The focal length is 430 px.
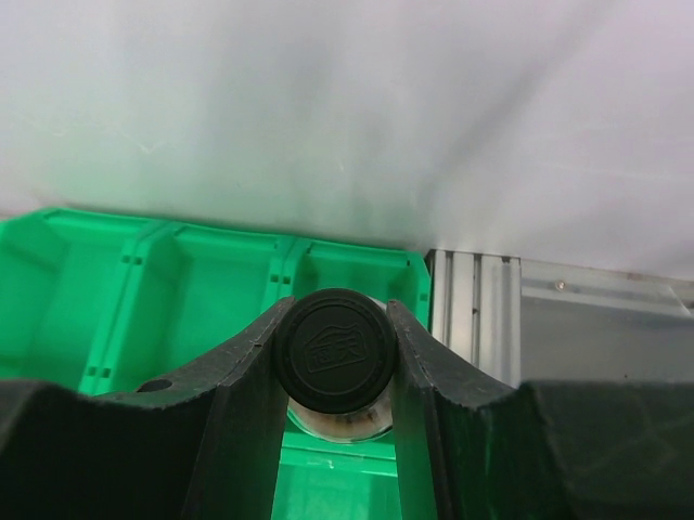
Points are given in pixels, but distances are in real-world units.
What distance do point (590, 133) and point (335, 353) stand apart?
22.9cm

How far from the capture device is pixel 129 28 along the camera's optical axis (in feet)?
0.689

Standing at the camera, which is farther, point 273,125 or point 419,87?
point 273,125

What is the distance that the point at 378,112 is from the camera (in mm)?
253

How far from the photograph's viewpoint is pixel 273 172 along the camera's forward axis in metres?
0.327

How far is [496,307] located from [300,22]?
0.327 meters

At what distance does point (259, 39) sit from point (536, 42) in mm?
133

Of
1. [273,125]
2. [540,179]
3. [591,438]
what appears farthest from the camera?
[540,179]

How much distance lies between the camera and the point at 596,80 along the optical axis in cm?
21.6

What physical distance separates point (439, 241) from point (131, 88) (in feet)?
0.940

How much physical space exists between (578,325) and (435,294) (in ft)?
0.487

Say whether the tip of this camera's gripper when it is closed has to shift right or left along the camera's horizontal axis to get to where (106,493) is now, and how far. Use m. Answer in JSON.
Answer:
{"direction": "left", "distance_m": 0.021}

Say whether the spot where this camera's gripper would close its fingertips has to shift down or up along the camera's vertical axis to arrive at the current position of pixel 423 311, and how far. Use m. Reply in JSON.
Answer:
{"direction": "down", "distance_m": 0.025}

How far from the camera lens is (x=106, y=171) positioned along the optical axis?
34.9cm

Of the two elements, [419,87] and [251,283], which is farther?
[251,283]

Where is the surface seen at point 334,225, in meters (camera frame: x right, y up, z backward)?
(-0.020, 0.030, -0.404)

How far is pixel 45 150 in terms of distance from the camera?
0.325 m

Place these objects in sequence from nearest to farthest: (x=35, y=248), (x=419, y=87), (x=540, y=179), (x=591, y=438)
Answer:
1. (x=591, y=438)
2. (x=419, y=87)
3. (x=540, y=179)
4. (x=35, y=248)

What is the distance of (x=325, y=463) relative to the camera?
30.2 cm

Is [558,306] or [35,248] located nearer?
[35,248]

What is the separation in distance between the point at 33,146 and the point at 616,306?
546 mm

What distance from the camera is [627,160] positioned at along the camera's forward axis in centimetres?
27.4

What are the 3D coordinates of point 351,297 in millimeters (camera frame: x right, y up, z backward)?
(-1, -10, -111)

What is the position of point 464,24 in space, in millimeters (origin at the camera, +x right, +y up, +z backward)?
(50, 106, -192)

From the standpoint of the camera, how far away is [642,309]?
1.430 ft

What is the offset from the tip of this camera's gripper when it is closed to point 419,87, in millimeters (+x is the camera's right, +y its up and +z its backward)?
(40, 111, -81)

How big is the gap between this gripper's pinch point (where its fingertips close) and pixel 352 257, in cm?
24.5
